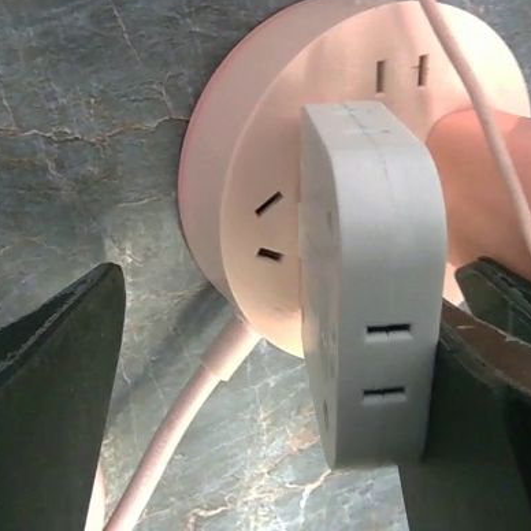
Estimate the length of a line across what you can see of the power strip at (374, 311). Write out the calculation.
Real size ≈ 6.5 cm
Edges: (369, 101), (378, 464)
Apparent size = √((378 − 369)² + (464 − 101)²) = 363 px
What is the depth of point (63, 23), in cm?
13.3
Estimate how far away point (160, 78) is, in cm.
14.8
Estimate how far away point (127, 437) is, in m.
0.18
